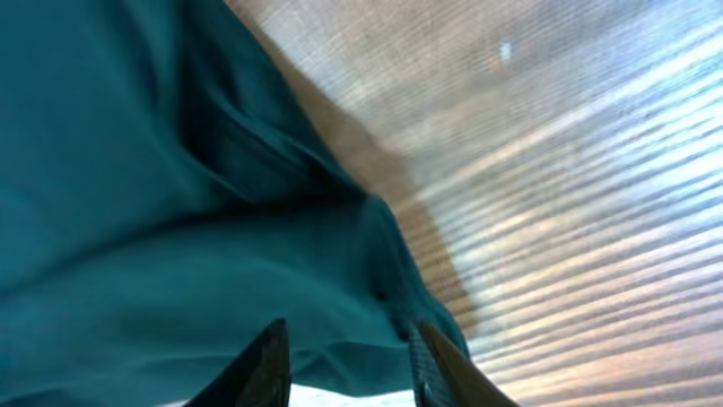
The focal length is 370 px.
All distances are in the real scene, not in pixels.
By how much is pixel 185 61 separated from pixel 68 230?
0.371 ft

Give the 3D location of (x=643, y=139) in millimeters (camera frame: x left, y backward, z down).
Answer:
(-87, -110, -19)

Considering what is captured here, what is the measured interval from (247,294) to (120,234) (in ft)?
0.214

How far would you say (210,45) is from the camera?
0.387 ft

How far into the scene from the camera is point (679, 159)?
0.111 meters

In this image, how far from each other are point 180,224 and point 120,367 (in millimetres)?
118

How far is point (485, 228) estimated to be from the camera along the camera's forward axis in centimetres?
13.6

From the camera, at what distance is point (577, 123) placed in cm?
11.2

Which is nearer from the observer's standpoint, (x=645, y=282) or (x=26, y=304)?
(x=645, y=282)

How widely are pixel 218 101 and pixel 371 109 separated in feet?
0.172

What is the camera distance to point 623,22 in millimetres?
98

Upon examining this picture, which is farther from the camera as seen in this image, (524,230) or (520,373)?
(520,373)

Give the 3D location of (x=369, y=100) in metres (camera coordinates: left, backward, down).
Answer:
(-0.004, -0.122, -0.034)

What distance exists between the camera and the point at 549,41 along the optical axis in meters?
0.103

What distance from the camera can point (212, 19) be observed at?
116mm

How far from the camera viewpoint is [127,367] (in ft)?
0.680

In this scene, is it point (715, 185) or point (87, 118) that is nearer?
point (715, 185)

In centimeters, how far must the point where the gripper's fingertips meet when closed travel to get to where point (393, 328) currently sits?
5.7

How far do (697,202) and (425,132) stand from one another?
0.089m

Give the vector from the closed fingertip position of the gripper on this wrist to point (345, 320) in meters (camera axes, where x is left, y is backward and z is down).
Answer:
(0.005, -0.058, 0.014)

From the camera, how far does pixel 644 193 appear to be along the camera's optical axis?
118mm

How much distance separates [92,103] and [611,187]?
0.189m

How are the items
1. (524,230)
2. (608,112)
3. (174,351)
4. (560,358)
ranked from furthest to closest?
(174,351) > (560,358) > (524,230) > (608,112)

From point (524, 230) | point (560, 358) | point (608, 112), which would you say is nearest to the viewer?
point (608, 112)

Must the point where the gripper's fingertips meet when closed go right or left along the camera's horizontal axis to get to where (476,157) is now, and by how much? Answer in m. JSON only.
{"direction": "right", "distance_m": 0.040}

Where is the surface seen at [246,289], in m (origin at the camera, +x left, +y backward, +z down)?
(0.049, -0.160, 0.038)

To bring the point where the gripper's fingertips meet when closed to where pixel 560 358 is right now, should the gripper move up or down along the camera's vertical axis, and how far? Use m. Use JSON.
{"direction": "down", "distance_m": 0.033}
